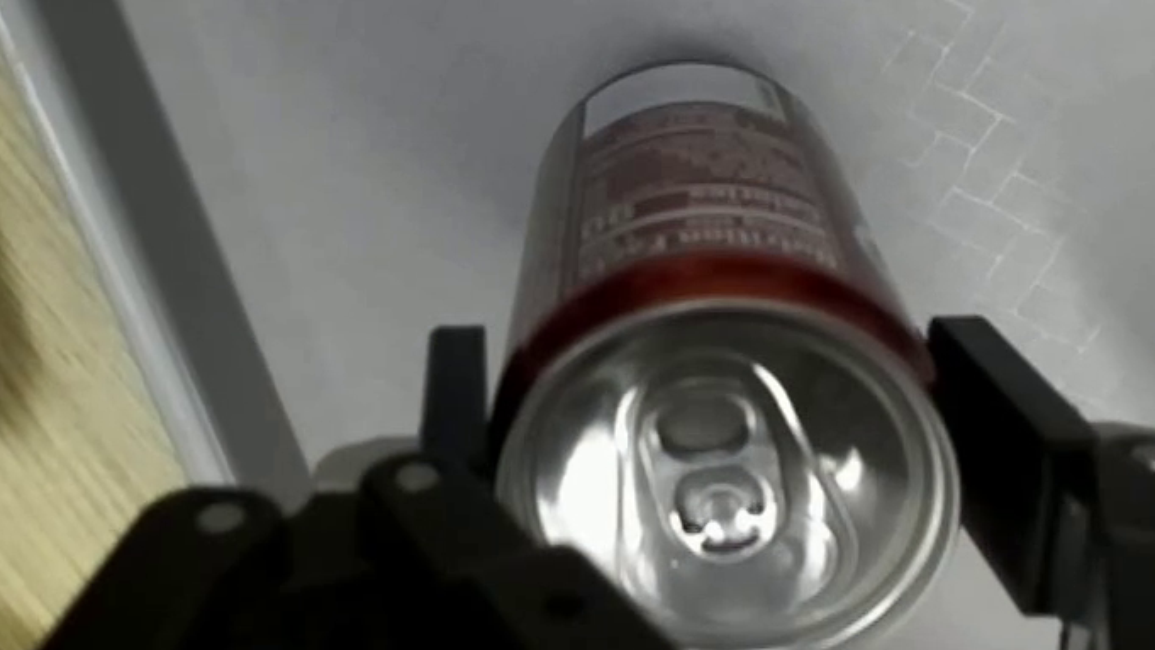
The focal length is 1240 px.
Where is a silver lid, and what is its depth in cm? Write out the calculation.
Position in the image: (723, 452)
Endpoints: (585, 340), (914, 600)
Size in pixels = sqrt((914 - 585)^2 + (600 - 340)^2) = 419 px
True size ≈ 5.0 cm
Distance = focal length * true size / size in pixels = 1240 * 5.0 / 419 = 14.8 cm
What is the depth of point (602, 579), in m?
0.095
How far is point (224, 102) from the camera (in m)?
0.253
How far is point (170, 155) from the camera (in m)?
0.257
